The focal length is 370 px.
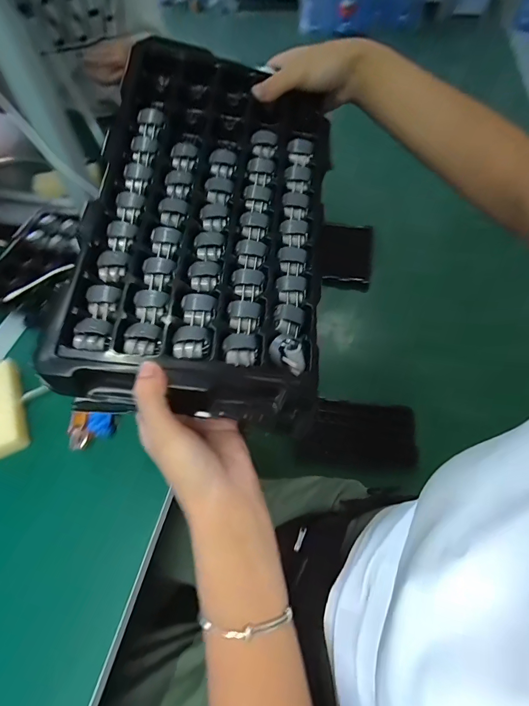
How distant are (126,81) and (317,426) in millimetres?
1007

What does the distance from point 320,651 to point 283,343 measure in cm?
35.5

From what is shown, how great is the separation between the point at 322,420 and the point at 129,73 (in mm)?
1017

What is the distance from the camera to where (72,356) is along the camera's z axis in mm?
264

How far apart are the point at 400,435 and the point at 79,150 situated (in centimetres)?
108.7

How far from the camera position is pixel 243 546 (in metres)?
0.252

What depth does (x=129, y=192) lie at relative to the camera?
331 millimetres

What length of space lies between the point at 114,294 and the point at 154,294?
3.0 centimetres

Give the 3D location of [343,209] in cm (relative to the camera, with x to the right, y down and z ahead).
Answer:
(33.5, -60.5, 156.5)

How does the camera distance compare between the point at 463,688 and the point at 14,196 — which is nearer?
the point at 463,688

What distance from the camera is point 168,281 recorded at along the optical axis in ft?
1.003

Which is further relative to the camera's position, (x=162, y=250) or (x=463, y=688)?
(x=162, y=250)

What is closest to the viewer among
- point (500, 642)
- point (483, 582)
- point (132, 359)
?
point (500, 642)

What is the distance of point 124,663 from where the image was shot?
471 mm

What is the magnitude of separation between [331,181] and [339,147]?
19.4cm

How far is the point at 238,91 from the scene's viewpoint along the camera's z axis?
393mm

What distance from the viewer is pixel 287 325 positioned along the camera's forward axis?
11.75 inches

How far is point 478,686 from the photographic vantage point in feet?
0.596

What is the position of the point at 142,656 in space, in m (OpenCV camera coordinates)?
(-0.160, 0.399, 0.487)

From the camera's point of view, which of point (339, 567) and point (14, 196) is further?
point (14, 196)

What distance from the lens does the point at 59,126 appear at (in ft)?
1.816

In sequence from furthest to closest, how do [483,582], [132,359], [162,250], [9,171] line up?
1. [9,171]
2. [162,250]
3. [132,359]
4. [483,582]

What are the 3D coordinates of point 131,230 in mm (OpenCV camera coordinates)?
(-114, -105, 317)
